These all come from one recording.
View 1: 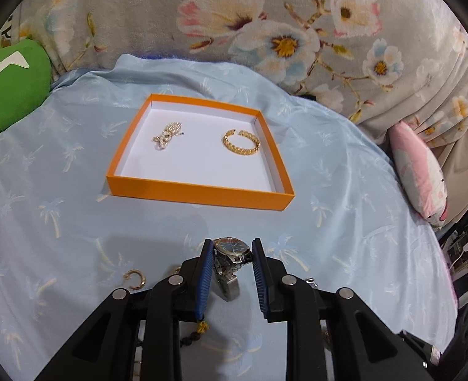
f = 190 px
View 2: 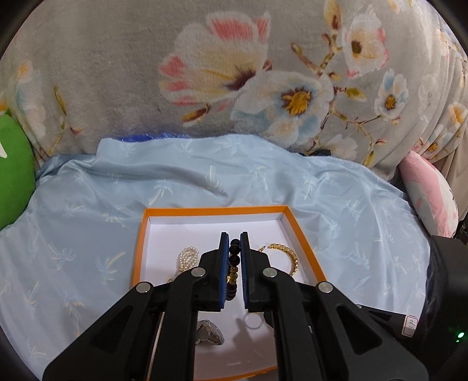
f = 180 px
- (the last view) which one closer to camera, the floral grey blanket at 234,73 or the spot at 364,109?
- the floral grey blanket at 234,73
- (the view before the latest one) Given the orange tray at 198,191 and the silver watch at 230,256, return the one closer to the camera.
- the silver watch
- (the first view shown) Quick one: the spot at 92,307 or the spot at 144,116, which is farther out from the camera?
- the spot at 144,116
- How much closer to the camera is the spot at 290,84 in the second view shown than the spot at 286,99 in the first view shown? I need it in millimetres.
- 104 millimeters
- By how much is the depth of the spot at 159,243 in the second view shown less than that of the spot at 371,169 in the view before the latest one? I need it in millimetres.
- 221 millimeters
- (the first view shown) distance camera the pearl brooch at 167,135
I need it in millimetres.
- roughly 253 millimeters
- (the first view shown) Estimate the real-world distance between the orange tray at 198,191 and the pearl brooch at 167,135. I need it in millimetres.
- roughly 119 millimeters
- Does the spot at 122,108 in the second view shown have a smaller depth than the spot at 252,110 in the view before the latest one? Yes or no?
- yes
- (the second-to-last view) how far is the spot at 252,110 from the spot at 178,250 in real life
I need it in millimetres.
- roughly 282 millimeters
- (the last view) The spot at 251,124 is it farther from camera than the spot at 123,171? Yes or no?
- yes
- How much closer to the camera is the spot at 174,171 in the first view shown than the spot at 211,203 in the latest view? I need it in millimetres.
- 51 millimeters
